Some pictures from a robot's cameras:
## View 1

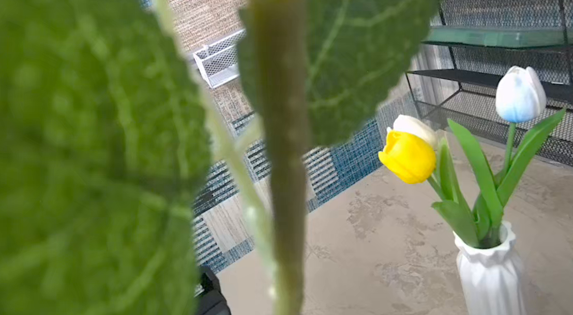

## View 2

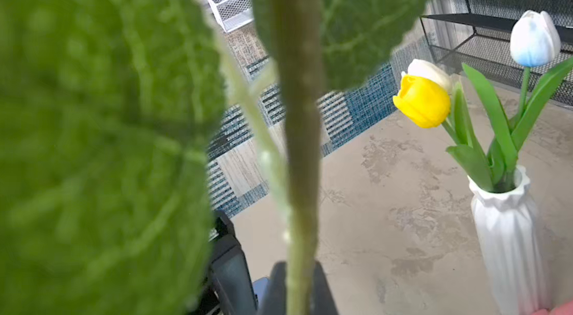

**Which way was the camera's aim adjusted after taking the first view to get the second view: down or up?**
Down

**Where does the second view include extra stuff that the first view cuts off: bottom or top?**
Bottom

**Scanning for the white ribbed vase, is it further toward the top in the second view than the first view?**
Yes

